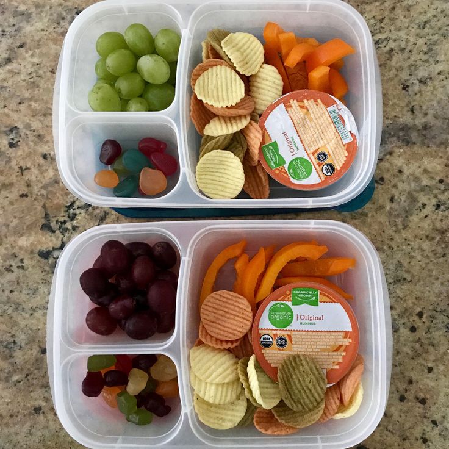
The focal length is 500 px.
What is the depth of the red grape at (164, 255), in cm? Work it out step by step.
Opposite edges: (164, 241), (164, 269)
Physical size ≈ 2.1 cm
Size in the image = 269 - 241 = 28 px
Distance from the camera = focal length · physical size / size in the image = 500 · 2.1 / 28 = 37.5 cm
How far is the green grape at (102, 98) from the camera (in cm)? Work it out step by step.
Opposite edges: (87, 99), (120, 99)
Physical size ≈ 2.5 cm
Size in the image = 120 - 87 = 33 px
Distance from the camera = focal length · physical size / size in the image = 500 · 2.5 / 33 = 37.9 cm
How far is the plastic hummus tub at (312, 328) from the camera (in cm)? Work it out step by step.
Opposite edges: (251, 336), (359, 336)
Physical size ≈ 8.0 cm
Size in the image = 359 - 251 = 108 px
Distance from the camera = focal length · physical size / size in the image = 500 · 8.0 / 108 = 37.0 cm
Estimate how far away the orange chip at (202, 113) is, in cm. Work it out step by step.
Opposite edges: (191, 94), (213, 118)
Physical size ≈ 2.5 cm
Size in the image = √((213 - 191)² + (118 - 94)²) = 33 px
Distance from the camera = focal length · physical size / size in the image = 500 · 2.5 / 33 = 37.9 cm
